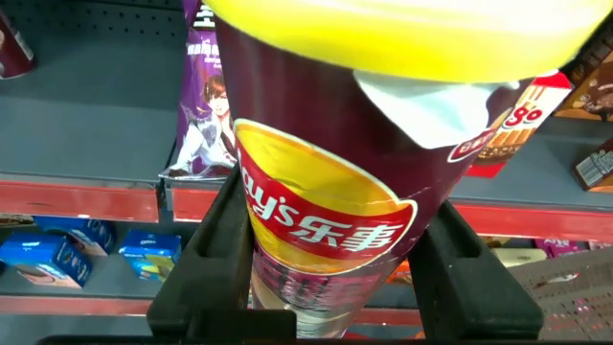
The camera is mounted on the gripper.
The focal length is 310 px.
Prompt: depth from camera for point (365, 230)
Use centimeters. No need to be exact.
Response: around 7 cm

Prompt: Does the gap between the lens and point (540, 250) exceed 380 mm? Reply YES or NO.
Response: YES

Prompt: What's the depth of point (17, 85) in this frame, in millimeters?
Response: around 431 mm

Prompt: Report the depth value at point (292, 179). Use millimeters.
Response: around 63 mm

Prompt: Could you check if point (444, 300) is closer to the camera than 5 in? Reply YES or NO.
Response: YES

